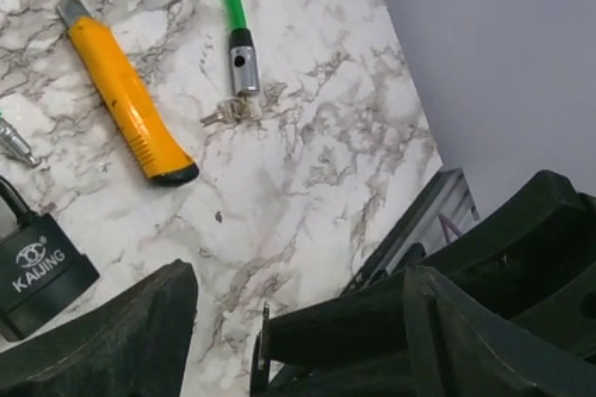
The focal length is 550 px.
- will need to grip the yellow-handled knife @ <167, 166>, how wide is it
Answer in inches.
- 1.2 inches
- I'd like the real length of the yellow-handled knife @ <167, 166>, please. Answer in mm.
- around 141 millimetres
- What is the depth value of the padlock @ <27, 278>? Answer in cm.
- It's roughly 28.5 centimetres from the lens.
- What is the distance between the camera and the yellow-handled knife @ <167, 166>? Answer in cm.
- It's roughly 37.6 centimetres from the lens.
